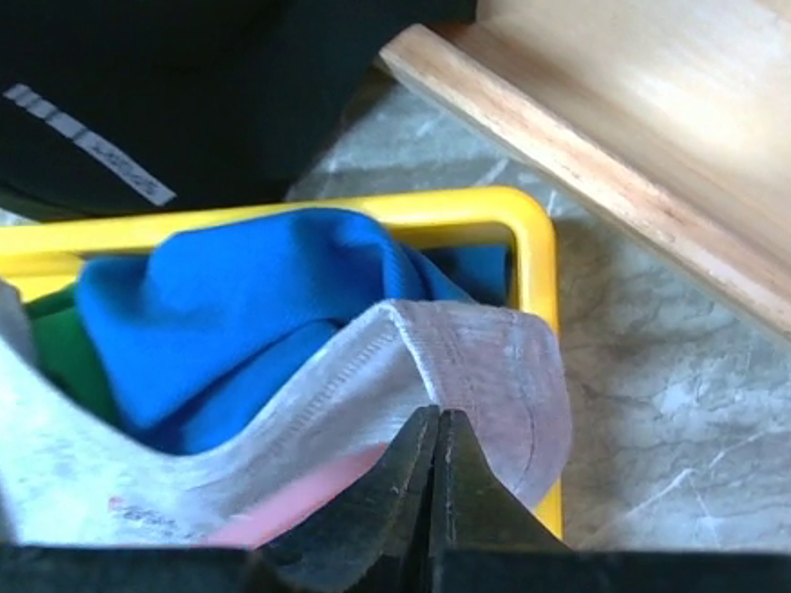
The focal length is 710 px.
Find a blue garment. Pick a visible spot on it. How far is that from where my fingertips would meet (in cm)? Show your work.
Where the fingertips would meet: at (439, 426), depth ≈ 14.9 cm
Blue garment: at (203, 324), depth ≈ 21.9 cm
Forward = object depth - fingertip depth = 21.9 - 14.9 = 7.0 cm
Right of the fingertips ≈ -7.5 cm
Down from the fingertips ≈ -2.3 cm
Distance = √(forward² + right² + down²) = √(7.0² + (-7.5)² + (-2.3)²) = 10.5 cm
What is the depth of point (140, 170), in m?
0.25
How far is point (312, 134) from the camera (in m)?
0.29
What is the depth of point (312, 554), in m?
0.07
